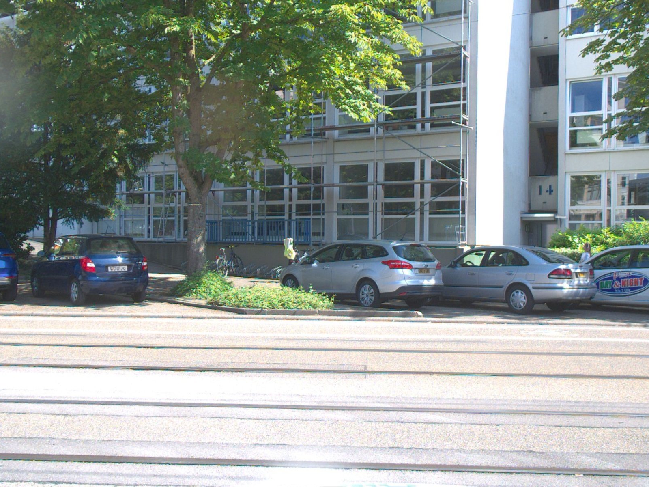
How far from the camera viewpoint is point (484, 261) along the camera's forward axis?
14947 millimetres

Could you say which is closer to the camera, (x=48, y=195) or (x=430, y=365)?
(x=430, y=365)

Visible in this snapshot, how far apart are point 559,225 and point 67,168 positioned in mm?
19260

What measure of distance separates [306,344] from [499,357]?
2.61m

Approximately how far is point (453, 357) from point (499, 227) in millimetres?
17383

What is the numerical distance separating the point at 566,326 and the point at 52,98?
12.2 meters

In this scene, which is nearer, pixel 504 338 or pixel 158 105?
pixel 504 338

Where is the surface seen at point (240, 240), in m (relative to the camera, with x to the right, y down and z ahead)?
(-3.46, -0.10, 27.00)

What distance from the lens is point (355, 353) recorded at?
8.38 m

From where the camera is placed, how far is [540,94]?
28587mm

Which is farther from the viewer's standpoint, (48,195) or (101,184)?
(101,184)

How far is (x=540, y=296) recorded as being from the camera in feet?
44.7

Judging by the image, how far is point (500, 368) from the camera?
24.4 feet

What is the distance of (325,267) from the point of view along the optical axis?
49.8 feet

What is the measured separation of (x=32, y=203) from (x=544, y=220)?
20.4m

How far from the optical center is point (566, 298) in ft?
43.9

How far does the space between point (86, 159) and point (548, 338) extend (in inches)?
573

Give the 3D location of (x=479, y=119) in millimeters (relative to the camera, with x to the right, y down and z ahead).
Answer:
(5277, -4026, 22177)

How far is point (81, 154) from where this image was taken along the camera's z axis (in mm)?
19735

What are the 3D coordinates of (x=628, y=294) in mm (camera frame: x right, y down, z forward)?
(6732, 1064, 14437)

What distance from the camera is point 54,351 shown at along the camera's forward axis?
8477 millimetres

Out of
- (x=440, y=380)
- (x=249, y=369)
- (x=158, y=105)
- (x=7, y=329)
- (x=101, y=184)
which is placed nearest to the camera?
(x=440, y=380)

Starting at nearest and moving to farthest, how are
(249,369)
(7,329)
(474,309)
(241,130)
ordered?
(249,369)
(7,329)
(474,309)
(241,130)
